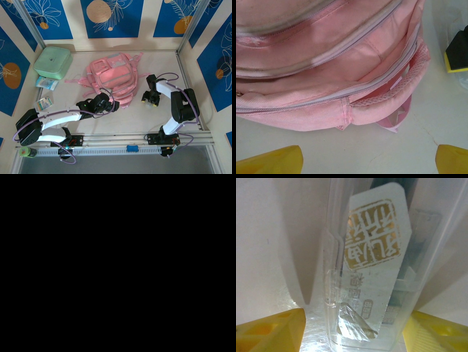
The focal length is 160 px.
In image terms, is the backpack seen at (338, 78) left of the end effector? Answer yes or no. Yes.
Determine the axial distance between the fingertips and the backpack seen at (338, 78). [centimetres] Roughly 6.7cm ahead of the tips.
